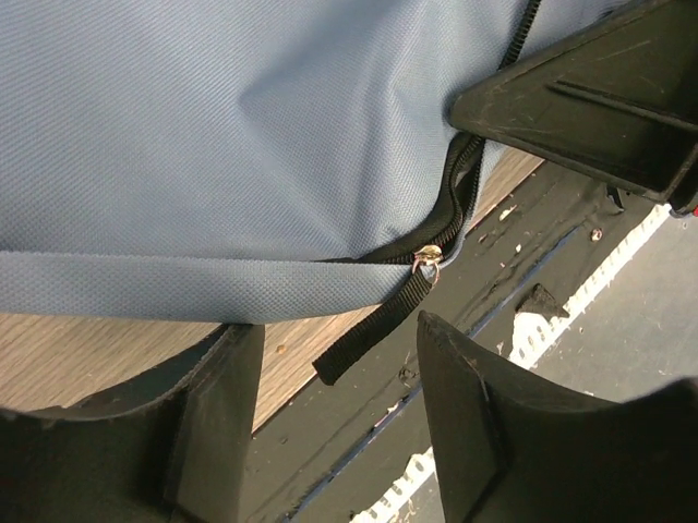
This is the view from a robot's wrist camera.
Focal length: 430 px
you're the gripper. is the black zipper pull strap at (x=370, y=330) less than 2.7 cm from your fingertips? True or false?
True
